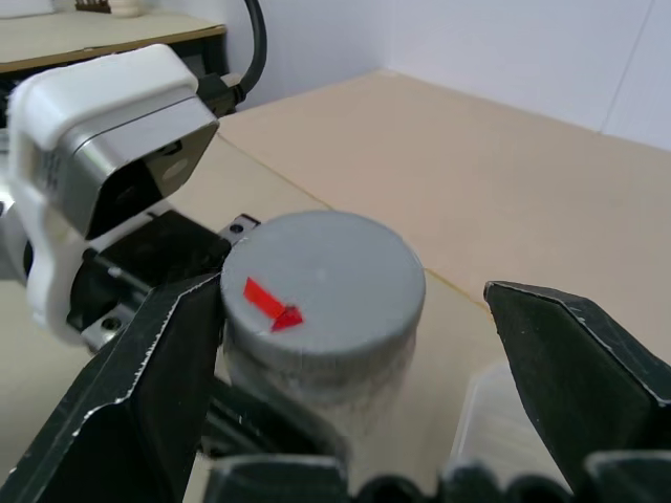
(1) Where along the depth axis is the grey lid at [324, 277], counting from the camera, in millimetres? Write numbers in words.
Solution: Ninety-five millimetres.
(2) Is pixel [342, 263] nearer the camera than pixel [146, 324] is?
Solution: No.
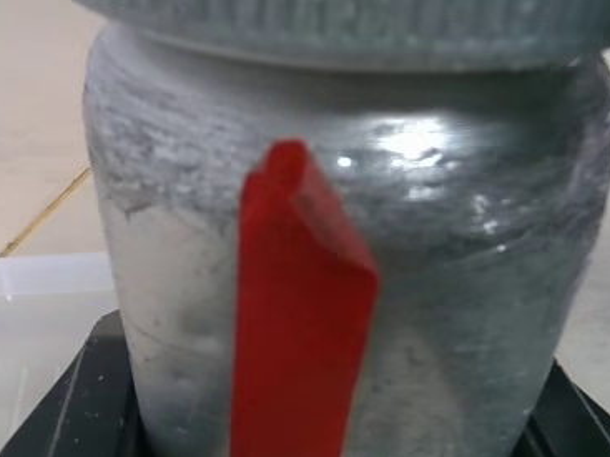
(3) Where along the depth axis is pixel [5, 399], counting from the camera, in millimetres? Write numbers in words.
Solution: Two hundred thirty-two millimetres.
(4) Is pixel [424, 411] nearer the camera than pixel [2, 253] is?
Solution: Yes.
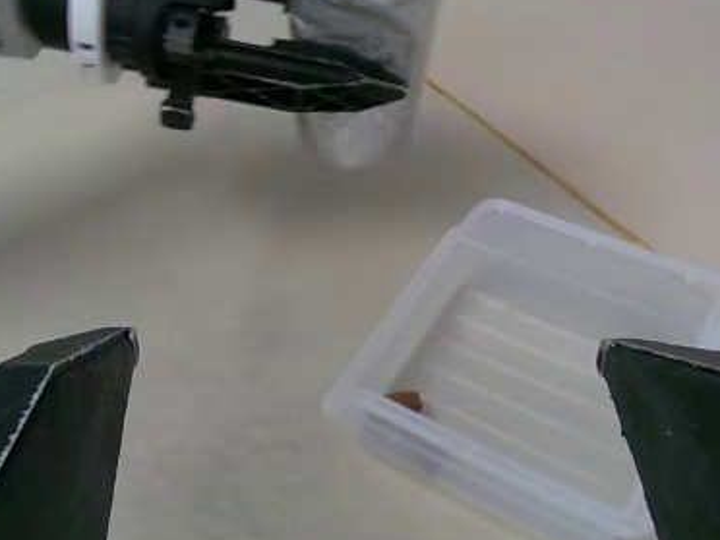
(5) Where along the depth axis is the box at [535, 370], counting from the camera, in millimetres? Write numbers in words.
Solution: Two hundred ninety-seven millimetres.
